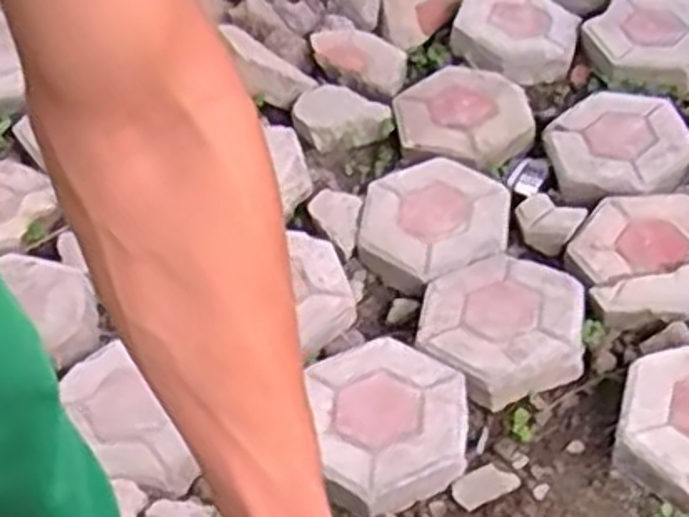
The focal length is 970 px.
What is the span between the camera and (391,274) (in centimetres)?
128.5

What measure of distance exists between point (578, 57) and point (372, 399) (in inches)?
27.41

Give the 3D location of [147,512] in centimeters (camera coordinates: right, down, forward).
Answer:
(-21.4, 27.8, 107.3)

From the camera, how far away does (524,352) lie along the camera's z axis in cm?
111.7

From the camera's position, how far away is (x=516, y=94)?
4.741ft

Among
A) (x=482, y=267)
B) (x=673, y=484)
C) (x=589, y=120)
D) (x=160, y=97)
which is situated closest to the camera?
(x=160, y=97)

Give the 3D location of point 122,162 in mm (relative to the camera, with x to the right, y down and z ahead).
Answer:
(-79, -34, 357)

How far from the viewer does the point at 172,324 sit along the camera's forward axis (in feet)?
1.29

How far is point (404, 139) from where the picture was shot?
1.42 metres

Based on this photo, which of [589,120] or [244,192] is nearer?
[244,192]

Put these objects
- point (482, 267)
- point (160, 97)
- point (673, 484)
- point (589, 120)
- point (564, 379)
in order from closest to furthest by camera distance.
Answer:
point (160, 97), point (673, 484), point (564, 379), point (482, 267), point (589, 120)

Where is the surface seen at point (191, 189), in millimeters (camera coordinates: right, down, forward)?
(-56, -25, 364)

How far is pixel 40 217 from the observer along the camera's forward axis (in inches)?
55.09

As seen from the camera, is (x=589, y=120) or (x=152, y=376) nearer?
(x=152, y=376)

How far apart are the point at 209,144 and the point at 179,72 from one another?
0.03 m

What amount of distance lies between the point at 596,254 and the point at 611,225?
0.184 ft

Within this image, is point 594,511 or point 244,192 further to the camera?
point 594,511

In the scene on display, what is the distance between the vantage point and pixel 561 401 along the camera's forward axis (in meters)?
1.12

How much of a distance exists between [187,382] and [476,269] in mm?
860

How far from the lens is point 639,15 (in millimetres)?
1509

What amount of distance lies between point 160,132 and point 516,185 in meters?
1.04

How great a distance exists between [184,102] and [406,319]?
0.91 m

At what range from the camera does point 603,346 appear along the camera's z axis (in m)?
1.18
